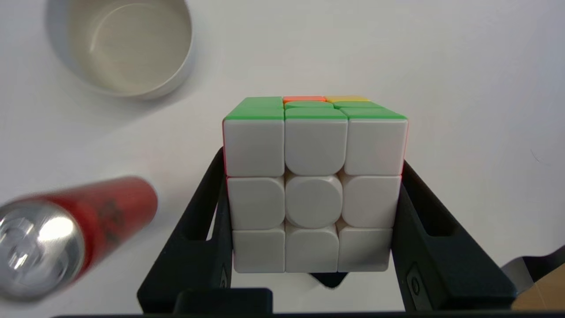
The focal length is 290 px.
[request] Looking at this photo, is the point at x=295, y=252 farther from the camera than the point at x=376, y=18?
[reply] nope
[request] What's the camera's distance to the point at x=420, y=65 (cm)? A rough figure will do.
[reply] 34 centimetres
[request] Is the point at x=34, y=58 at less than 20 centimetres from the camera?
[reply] nope
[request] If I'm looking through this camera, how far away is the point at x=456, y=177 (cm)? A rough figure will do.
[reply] 35 centimetres
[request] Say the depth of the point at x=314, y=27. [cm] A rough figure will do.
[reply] 32 centimetres
